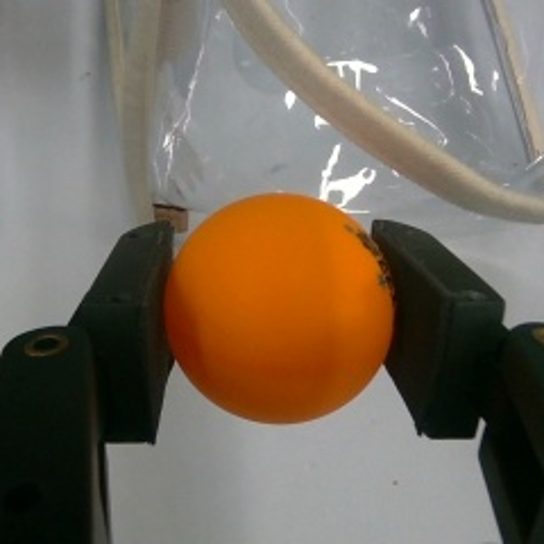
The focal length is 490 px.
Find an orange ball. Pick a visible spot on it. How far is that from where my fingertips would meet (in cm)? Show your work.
Where the fingertips would meet: pixel (276, 300), depth ~ 11.2 cm
Orange ball: pixel (279, 309), depth ~ 8.1 cm
Ahead = object depth - fingertip depth = 8.1 - 11.2 = -3.1 cm
Right of the fingertips ~ -0.2 cm
Down from the fingertips ~ 0.0 cm
Straight-line distance = sqrt(ahead**2 + right**2 + down**2) = sqrt((-3.1)**2 + (-0.2)**2 + 0.0**2) = 3.1 cm
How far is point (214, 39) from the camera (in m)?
0.32
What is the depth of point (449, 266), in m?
0.09
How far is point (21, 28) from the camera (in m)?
0.33
